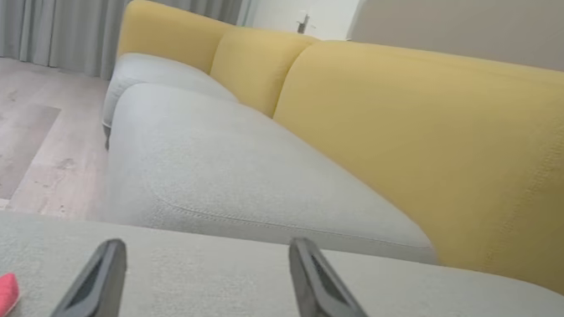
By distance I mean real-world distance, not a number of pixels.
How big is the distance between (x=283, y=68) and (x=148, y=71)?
59.5 cm

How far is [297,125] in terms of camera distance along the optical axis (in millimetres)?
1511

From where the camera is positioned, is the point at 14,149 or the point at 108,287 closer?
the point at 108,287

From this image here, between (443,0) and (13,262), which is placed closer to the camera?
(13,262)

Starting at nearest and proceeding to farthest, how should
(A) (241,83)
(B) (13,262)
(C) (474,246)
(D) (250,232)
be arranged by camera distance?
1. (B) (13,262)
2. (D) (250,232)
3. (C) (474,246)
4. (A) (241,83)

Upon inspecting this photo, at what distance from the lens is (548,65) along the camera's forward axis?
112.6 cm

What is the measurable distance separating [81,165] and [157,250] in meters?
1.264

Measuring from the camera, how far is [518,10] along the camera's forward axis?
1247 millimetres

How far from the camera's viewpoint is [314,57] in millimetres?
1553

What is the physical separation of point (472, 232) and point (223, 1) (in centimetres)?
325.0

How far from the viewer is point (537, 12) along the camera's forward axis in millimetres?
1196

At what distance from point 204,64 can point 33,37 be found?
151.1 centimetres

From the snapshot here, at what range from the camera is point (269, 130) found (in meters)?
1.203

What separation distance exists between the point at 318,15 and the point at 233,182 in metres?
1.815

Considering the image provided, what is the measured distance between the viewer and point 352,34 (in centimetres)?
197.6

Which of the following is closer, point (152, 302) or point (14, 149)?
point (152, 302)

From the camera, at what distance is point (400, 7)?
170.8 centimetres

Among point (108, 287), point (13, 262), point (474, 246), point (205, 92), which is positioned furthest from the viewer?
point (205, 92)

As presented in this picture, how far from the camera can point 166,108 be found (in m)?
1.061

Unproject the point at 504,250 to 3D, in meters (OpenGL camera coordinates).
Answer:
(0.383, -0.163, -0.768)

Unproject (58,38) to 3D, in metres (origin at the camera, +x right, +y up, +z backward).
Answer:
(-1.772, 0.973, -3.151)

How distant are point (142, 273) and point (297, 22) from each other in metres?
2.379

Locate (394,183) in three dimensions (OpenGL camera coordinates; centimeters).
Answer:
(25.0, -6.1, -99.2)
